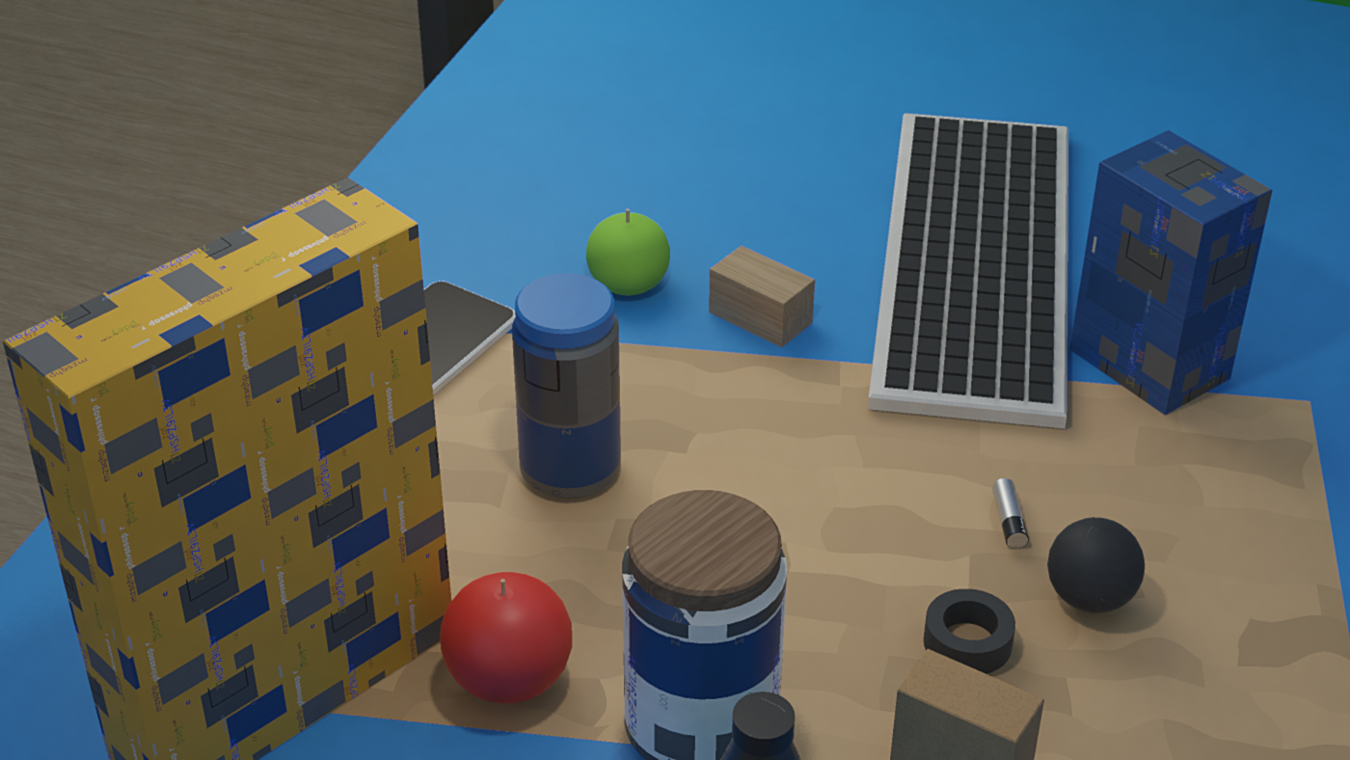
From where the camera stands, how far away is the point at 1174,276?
4.341 feet

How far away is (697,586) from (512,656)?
0.464ft

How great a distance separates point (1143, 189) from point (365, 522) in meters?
0.541

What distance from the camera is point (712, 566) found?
1062 millimetres

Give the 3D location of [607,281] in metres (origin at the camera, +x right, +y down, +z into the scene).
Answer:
(-0.048, -0.069, 1.459)

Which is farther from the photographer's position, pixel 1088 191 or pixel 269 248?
pixel 1088 191

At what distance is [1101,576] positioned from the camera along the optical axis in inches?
47.35

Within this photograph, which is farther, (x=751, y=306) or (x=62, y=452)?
(x=751, y=306)

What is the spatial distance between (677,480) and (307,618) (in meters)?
0.296

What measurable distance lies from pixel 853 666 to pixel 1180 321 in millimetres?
327

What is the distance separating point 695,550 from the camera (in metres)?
1.072

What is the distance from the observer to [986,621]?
1224mm

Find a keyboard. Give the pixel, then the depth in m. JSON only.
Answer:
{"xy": [976, 274], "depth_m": 1.481}

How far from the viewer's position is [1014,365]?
4.581ft

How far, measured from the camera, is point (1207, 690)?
119.2 cm

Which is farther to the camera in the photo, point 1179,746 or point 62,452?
point 1179,746

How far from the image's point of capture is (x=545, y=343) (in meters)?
1.236

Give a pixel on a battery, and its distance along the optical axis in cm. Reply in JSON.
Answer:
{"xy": [1010, 513], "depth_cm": 128.7}

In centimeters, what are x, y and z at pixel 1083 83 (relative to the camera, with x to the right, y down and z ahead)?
(33.7, -24.5, 171.3)
